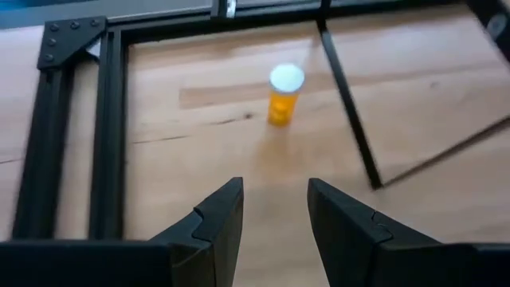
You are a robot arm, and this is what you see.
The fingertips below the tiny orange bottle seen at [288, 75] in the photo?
yes
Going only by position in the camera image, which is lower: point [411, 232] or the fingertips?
point [411, 232]
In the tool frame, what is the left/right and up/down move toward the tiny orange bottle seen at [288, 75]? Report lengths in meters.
right by 0.013 / up by 0.038
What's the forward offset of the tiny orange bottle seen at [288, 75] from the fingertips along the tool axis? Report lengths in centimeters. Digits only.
10.6
